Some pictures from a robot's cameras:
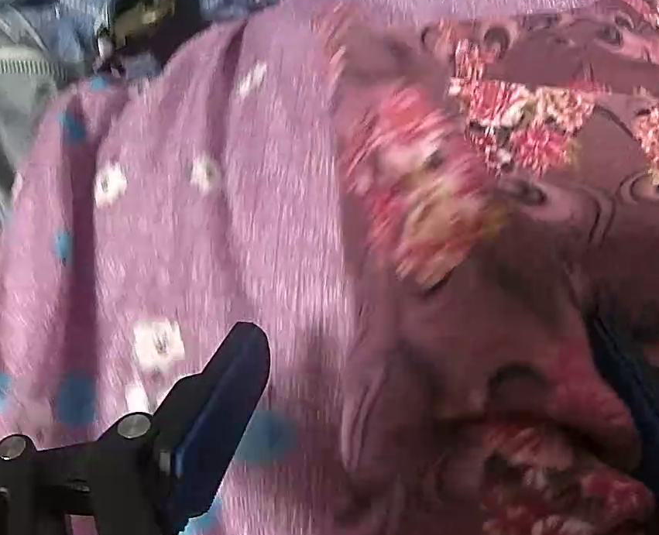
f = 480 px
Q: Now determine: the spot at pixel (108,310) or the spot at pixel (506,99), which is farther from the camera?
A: spot at pixel (108,310)
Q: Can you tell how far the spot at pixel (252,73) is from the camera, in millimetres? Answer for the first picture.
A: 235
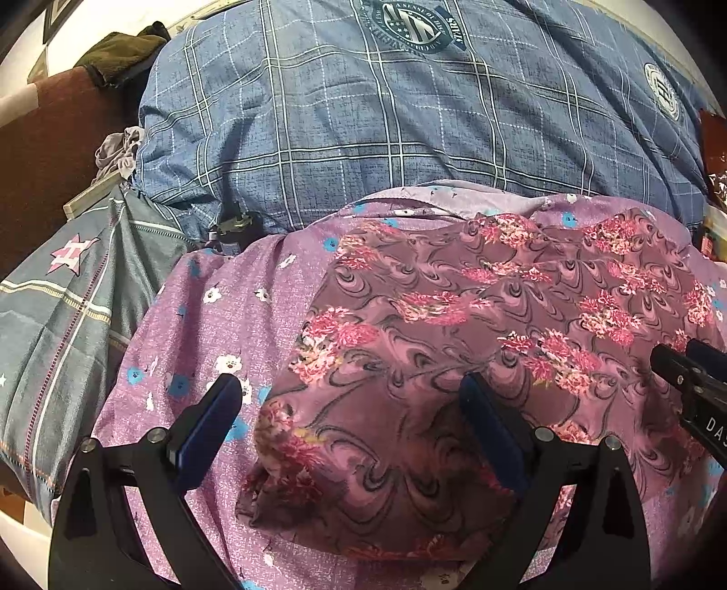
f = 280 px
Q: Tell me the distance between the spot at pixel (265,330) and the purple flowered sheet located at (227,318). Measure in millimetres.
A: 57
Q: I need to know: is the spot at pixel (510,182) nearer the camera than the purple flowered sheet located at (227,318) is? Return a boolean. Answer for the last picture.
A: False
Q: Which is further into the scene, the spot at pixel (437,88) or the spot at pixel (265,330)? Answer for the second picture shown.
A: spot at pixel (437,88)
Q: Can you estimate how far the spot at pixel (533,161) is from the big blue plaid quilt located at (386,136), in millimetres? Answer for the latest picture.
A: 199
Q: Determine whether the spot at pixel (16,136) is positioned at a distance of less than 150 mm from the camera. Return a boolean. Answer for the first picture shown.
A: False
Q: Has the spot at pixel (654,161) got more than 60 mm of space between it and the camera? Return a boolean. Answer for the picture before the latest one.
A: True
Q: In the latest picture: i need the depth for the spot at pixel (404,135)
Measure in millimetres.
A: 300
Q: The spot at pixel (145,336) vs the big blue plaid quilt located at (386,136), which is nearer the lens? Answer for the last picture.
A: spot at pixel (145,336)
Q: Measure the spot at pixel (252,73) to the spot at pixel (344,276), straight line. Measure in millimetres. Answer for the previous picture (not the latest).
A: 140
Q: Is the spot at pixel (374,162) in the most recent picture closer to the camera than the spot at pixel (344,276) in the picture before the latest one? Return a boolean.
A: False
